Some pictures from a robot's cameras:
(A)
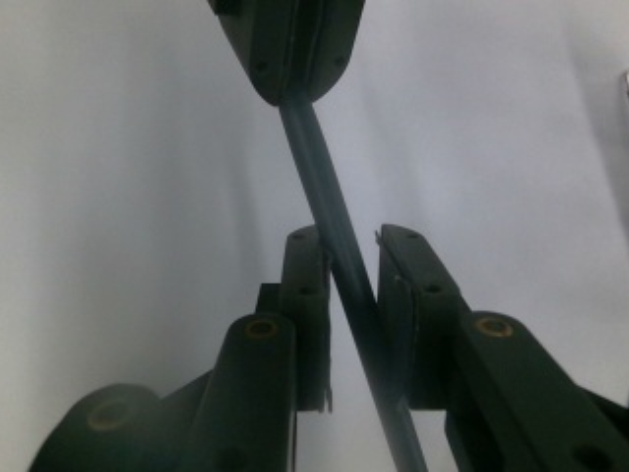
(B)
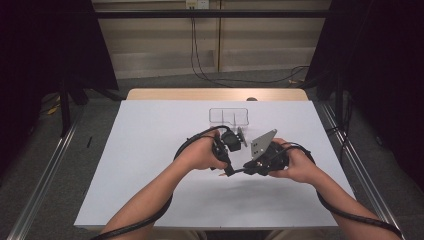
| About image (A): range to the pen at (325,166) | 88 mm |
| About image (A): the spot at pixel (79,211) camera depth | 166 mm |
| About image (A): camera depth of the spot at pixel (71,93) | 179 mm |
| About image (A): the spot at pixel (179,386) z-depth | 152 mm |
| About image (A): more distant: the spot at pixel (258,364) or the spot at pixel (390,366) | the spot at pixel (390,366) |
